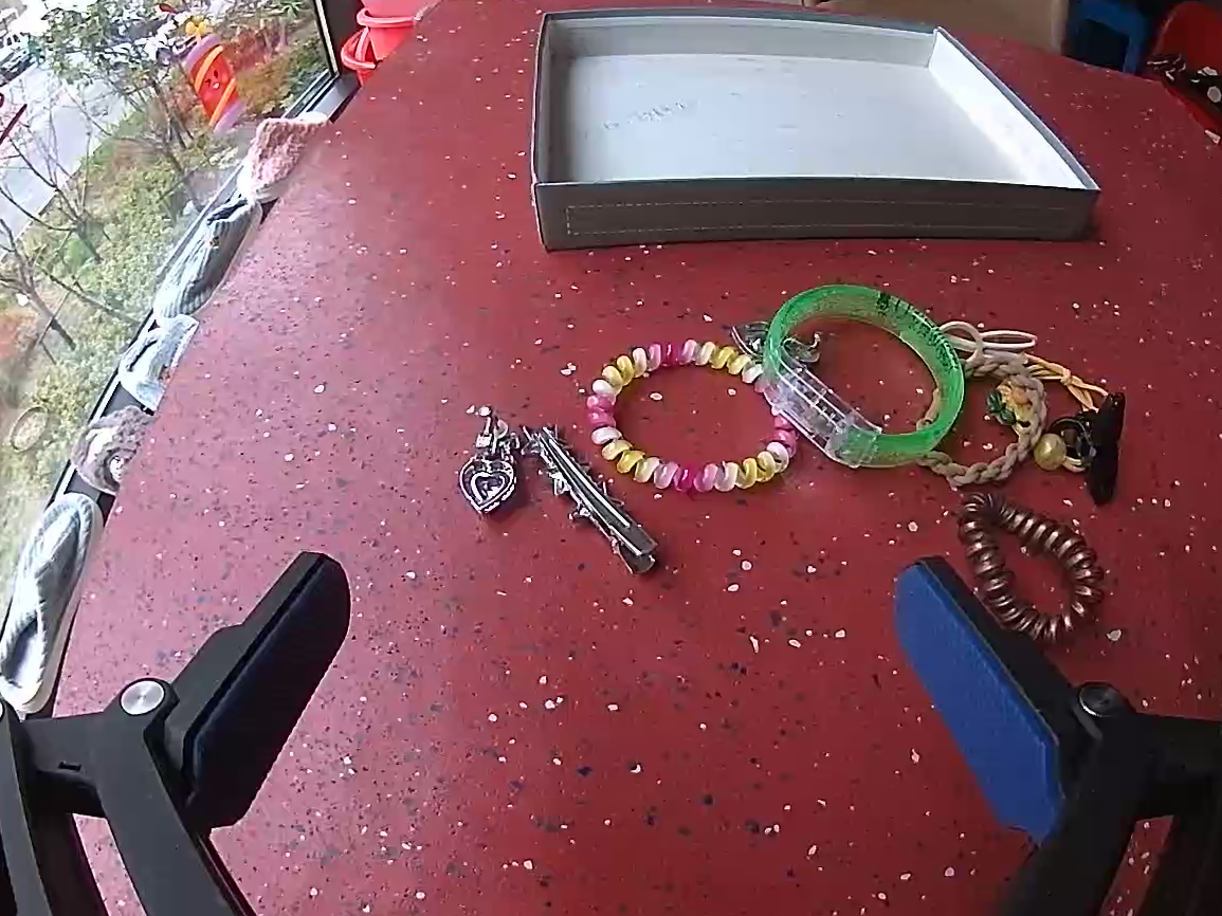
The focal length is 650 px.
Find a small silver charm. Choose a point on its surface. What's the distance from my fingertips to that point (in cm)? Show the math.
Where the fingertips would meet: pixel (618, 540), depth ≈ 13.1 cm
Small silver charm: pixel (491, 471), depth ≈ 21.0 cm
Ahead = object depth - fingertip depth = 21.0 - 13.1 = 7.9 cm
Right of the fingertips ≈ -4.2 cm
Down from the fingertips ≈ -0.2 cm
Distance = sqrt(ahead^2 + right^2 + down^2) = sqrt(7.9^2 + (-4.2)^2 + (-0.2)^2) = 8.9 cm
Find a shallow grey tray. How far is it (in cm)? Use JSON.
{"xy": [691, 123], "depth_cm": 34.7}
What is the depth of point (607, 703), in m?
0.167
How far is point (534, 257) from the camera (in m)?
0.284
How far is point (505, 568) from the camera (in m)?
0.194
